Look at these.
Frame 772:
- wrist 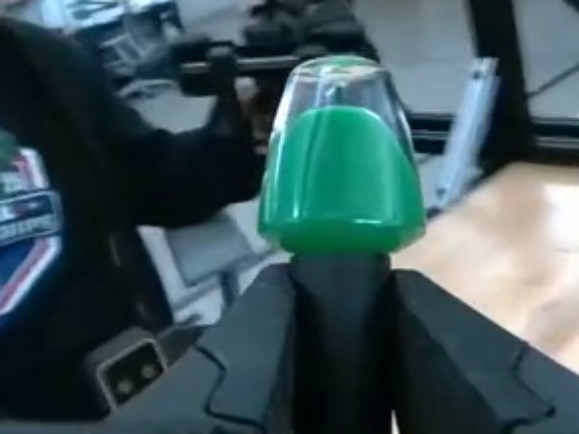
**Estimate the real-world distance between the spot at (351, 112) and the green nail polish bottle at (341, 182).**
1.2 centimetres

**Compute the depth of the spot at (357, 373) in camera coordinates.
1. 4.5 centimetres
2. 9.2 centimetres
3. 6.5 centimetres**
2

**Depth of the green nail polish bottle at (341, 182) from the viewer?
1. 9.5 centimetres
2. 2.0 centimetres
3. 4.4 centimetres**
1

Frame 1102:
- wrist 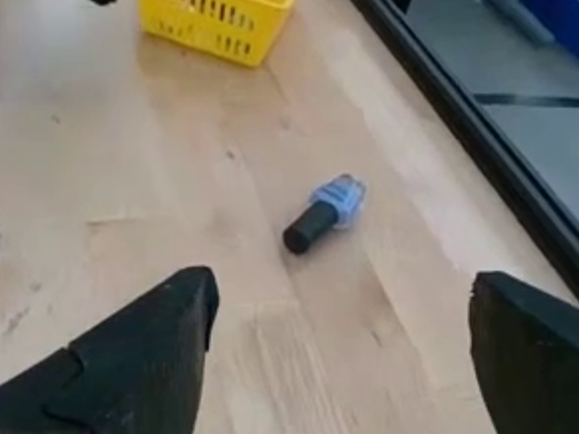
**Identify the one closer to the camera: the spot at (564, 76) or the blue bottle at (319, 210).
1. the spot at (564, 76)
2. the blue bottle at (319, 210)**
2

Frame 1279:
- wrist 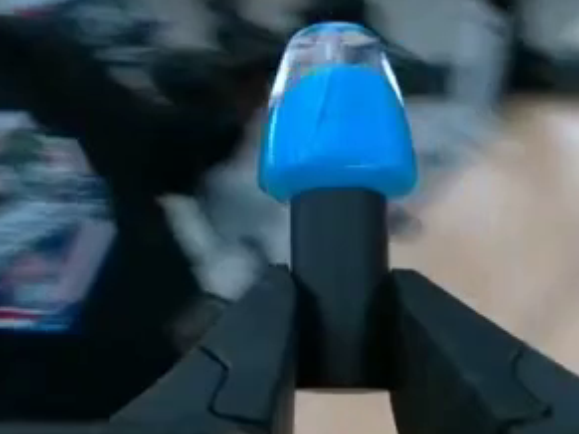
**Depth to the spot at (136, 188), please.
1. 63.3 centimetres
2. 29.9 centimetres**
1

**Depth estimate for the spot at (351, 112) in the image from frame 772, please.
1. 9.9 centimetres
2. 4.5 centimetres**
1

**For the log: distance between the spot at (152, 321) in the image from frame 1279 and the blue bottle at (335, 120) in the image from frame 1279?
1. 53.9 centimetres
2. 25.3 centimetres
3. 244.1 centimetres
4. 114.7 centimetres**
1

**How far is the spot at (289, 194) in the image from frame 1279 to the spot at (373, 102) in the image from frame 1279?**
2.0 centimetres

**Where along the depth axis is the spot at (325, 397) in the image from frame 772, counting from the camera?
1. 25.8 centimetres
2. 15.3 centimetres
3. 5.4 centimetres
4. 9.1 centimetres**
4

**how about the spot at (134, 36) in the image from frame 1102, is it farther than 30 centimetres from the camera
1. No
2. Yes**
2

